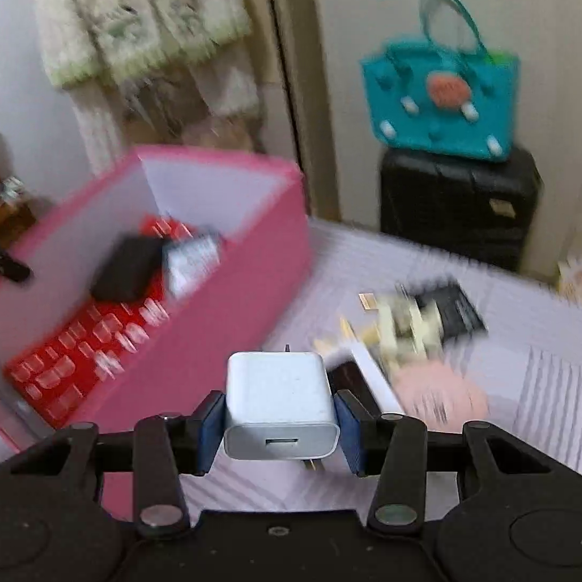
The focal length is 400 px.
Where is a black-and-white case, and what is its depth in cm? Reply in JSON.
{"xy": [363, 374], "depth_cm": 26.6}
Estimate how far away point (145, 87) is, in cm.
131.9
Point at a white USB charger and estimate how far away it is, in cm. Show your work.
Position in the image: (279, 405)
Endpoints: (225, 405), (333, 406)
Size in the image = √((333 - 225)² + (406 - 405)²) = 108 px
Real size ≈ 3.6 cm
Depth = focal length × real size / size in the image = 400 × 3.6 / 108 = 13.3 cm
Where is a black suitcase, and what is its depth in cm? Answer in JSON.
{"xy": [459, 207], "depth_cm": 76.1}
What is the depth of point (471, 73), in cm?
58.3
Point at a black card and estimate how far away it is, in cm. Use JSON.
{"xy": [459, 309], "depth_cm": 32.3}
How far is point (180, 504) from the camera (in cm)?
5.9
